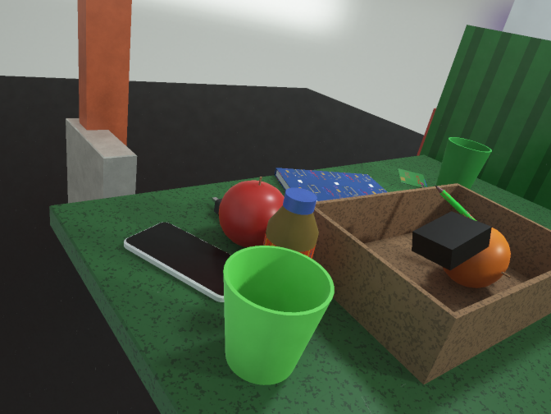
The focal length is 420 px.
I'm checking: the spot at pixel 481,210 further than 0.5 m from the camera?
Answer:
yes
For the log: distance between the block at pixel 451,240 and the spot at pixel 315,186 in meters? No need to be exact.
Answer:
0.28 m
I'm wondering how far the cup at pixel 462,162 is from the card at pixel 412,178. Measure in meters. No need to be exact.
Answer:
0.14 m
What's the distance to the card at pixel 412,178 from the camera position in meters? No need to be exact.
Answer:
0.85 m
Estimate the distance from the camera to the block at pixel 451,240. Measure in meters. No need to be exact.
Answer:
0.44 m
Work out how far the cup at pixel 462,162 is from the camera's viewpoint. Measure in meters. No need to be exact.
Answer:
0.73 m
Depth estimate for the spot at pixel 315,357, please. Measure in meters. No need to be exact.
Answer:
0.37 m
